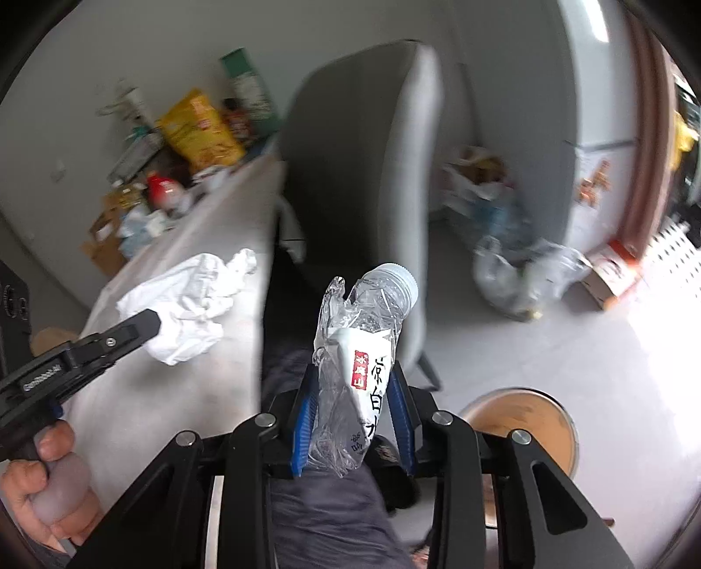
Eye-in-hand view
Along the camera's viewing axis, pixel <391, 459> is 68.5 cm out.
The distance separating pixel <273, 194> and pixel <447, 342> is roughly 74.6 cm.
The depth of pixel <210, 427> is 17.3 cm.
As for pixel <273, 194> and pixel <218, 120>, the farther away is pixel <218, 120>.
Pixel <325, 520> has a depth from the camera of 18.9 cm.
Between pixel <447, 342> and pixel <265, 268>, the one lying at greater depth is pixel <447, 342>.
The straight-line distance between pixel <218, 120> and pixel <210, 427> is 82.2 cm.
